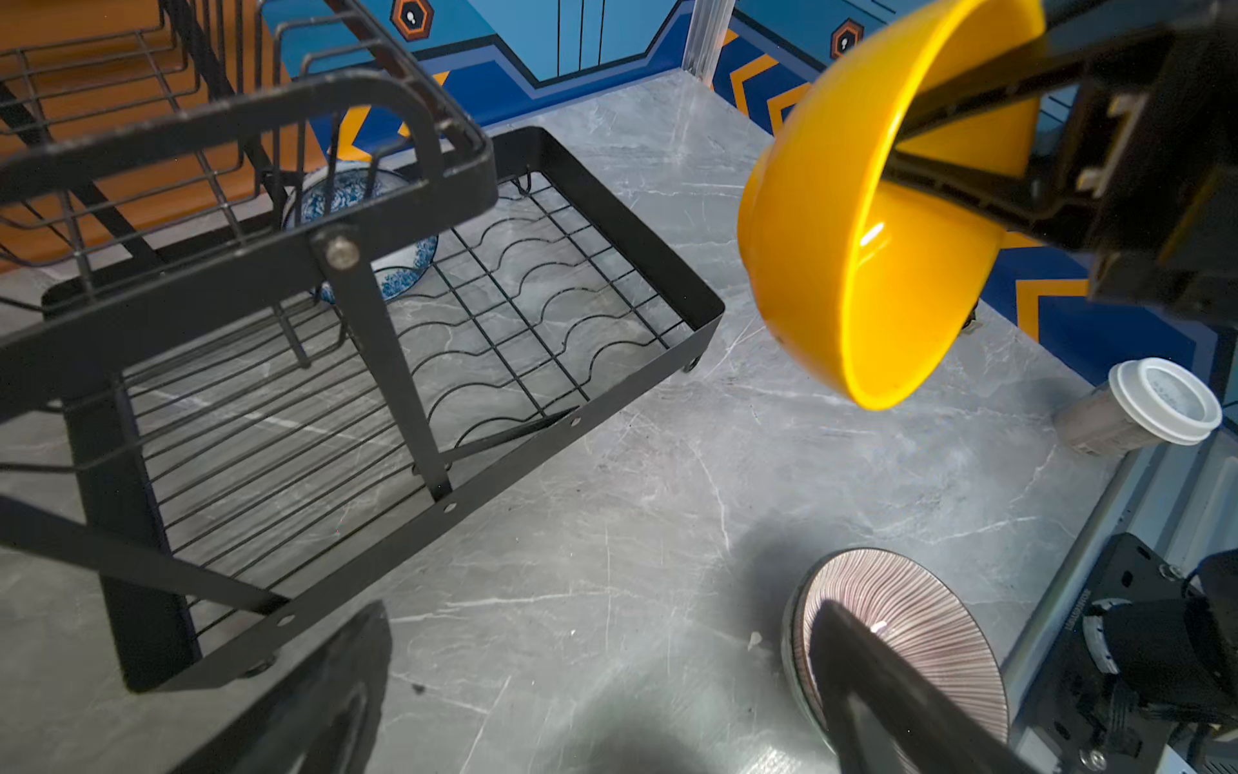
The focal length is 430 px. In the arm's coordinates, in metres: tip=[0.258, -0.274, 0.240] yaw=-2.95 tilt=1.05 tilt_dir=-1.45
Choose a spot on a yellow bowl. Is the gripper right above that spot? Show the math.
Yellow bowl: pixel (814, 232)
Going straight down, the gripper lands at: (555, 665)
Offset right in the picture ≈ 0.050 m
Offset up in the picture ≈ 0.080 m
Picture right, in the arm's axes = (cos(yaw), sin(yaw)) = (cos(-2.95), sin(-2.95)) = (-0.982, -0.190)
Picture up, in the arm's axes = (-sin(yaw), cos(yaw)) = (0.190, -0.982)
Move = offset right × picture right + offset up × picture up = 0.050 × (-0.982, -0.190) + 0.080 × (0.190, -0.982) = (-0.034, -0.088) m
Target = tip + move = (0.258, -0.274) + (-0.034, -0.088) = (0.224, -0.362) m
Distance to move = √((-0.034)² + (-0.088)²) = 0.094 m
Lined up (within 0.02 m)? 0.094 ≥ 0.02, so no
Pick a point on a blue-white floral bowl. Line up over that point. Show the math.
Blue-white floral bowl: pixel (402, 267)
Going straight down, the gripper lands at: (555, 665)
Offset right in the picture ≈ -0.154 m
Offset up in the picture ≈ 0.288 m
Picture right, in the arm's axes = (cos(yaw), sin(yaw)) = (cos(-2.95), sin(-2.95)) = (-0.982, -0.190)
Picture up, in the arm's axes = (-sin(yaw), cos(yaw)) = (0.190, -0.982)
Move = offset right × picture right + offset up × picture up = -0.154 × (-0.982, -0.190) + 0.288 × (0.190, -0.982) = (0.206, -0.254) m
Target = tip + move = (0.258, -0.274) + (0.206, -0.254) = (0.464, -0.528) m
Distance to move = √(0.206² + (-0.254)²) = 0.327 m
Lined up already (within 0.02 m)? 0.327 ≥ 0.02, so no
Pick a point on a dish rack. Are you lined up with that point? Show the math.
Dish rack: pixel (277, 433)
Going straight down, the gripper lands at: (555, 665)
Offset right in the picture ≈ -0.221 m
Offset up in the picture ≈ 0.145 m
Picture right, in the arm's axes = (cos(yaw), sin(yaw)) = (cos(-2.95), sin(-2.95)) = (-0.982, -0.190)
Picture up, in the arm's axes = (-sin(yaw), cos(yaw)) = (0.190, -0.982)
Move = offset right × picture right + offset up × picture up = -0.221 × (-0.982, -0.190) + 0.145 × (0.190, -0.982) = (0.245, -0.100) m
Target = tip + move = (0.258, -0.274) + (0.245, -0.100) = (0.503, -0.374) m
Distance to move = √(0.245² + (-0.100)²) = 0.265 m
Lined up (within 0.02 m)? 0.265 ≥ 0.02, so no
